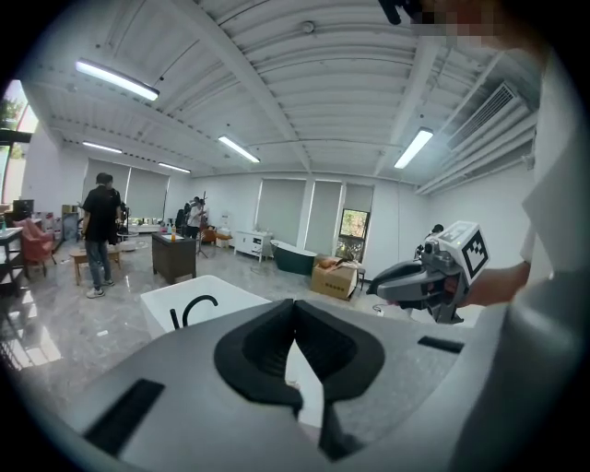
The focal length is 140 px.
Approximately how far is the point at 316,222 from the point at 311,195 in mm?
811

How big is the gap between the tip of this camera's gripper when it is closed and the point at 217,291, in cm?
154.6

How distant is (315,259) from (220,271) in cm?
221.7

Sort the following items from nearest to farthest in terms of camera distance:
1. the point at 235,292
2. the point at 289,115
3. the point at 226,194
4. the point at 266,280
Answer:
the point at 235,292
the point at 289,115
the point at 266,280
the point at 226,194

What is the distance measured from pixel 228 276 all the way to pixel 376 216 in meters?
3.941

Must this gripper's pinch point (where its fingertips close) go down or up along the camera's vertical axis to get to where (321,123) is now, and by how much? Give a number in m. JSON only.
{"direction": "up", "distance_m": 1.902}

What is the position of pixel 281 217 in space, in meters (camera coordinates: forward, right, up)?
(4.312, -0.395, 0.528)

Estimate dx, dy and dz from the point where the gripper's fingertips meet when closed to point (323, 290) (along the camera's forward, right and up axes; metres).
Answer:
(2.466, 0.557, -1.064)

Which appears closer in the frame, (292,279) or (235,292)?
(235,292)

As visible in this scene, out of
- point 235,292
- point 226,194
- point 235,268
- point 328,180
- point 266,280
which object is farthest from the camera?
point 226,194

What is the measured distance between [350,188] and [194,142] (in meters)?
4.321

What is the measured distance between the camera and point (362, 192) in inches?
142.02

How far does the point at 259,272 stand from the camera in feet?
10.494

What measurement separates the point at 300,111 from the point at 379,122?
4.002ft

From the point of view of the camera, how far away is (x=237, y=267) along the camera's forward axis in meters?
3.230

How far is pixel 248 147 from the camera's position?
303.3cm

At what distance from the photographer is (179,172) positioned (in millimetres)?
5189

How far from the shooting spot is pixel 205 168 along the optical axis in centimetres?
450.2

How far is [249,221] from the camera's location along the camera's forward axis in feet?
15.069

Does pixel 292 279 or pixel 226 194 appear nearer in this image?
pixel 292 279

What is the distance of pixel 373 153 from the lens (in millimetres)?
2501

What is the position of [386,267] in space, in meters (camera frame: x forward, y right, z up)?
(3.336, 2.525, -0.929)

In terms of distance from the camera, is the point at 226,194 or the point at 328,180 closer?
the point at 328,180

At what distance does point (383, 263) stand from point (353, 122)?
11.104 ft

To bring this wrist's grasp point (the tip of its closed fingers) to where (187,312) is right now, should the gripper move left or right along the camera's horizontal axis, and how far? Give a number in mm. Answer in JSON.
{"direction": "left", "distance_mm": 492}

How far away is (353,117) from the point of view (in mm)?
1636

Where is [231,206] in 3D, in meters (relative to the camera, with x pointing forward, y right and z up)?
(4.787, -2.281, 1.022)
